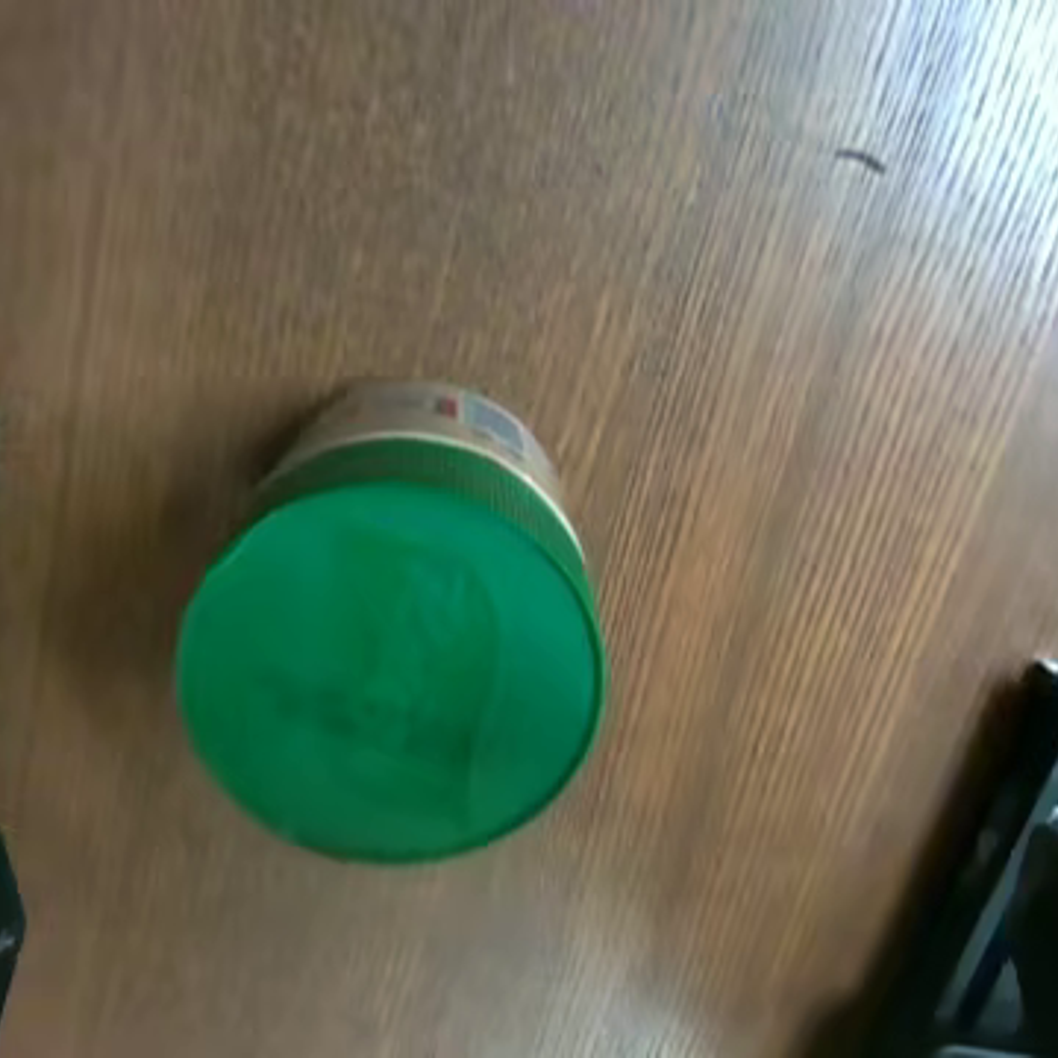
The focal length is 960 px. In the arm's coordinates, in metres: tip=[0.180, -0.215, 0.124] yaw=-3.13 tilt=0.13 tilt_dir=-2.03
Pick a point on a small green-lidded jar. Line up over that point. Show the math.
Small green-lidded jar: at (389, 659)
Spot straight below the gripper: (506, 648)
Gap right in the picture ≈ -0.018 m
Gap up in the picture ≈ -0.002 m
Picture right, in the arm's axes = (cos(yaw), sin(yaw)) = (cos(-3.13), sin(-3.13)) = (-1.000, -0.012)
Picture up, in the arm's axes = (-sin(yaw), cos(yaw)) = (0.012, -1.000)
Move = gap right · picture right + gap up · picture up = -0.018 · (-1.000, -0.012) + (-0.002) · (0.012, -1.000) = (0.018, 0.002) m
Goal = tip + move = (0.180, -0.215) + (0.018, 0.002) = (0.198, -0.213) m
Length of the move = √(0.018² + 0.002²) = 0.018 m
Already lined up (within 0.02 m)? 0.018 < 0.02, so yes
